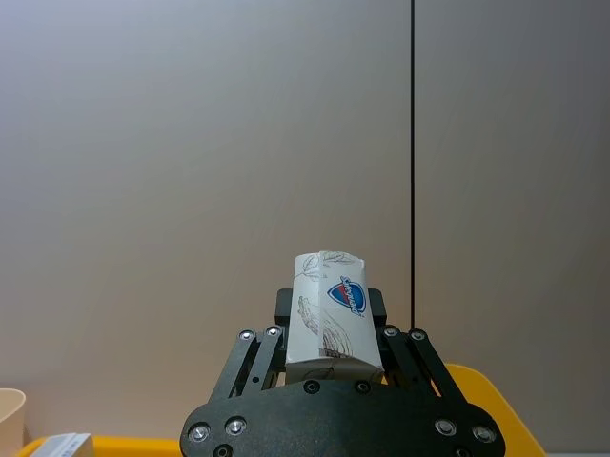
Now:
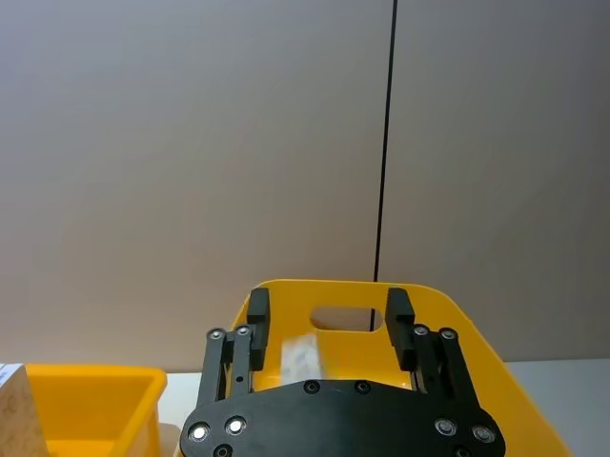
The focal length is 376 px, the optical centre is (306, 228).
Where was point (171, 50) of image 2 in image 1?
[225, 160]
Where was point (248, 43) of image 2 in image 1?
[288, 150]
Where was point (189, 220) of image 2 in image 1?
[236, 301]
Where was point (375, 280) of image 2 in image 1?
hidden
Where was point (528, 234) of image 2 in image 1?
[566, 311]
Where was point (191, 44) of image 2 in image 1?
[241, 154]
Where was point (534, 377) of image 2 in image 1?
out of view
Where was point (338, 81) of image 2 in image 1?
[366, 177]
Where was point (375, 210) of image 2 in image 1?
[407, 290]
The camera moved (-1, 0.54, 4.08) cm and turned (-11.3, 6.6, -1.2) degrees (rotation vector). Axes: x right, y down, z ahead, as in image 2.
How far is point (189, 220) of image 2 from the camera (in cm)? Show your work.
In image 1: (236, 301)
Lens distortion: small
Corrected for the turn = (236, 301) rotated by (11.3, -6.6, 1.2) degrees = (191, 225)
Parallax in y = 225 − 220 = 5 px, too small to triangulate
Estimated depth ≈ 39.2 cm
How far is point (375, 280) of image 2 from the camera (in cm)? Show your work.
In image 1: hidden, so can't triangulate
Estimated depth ≈ 43.1 cm
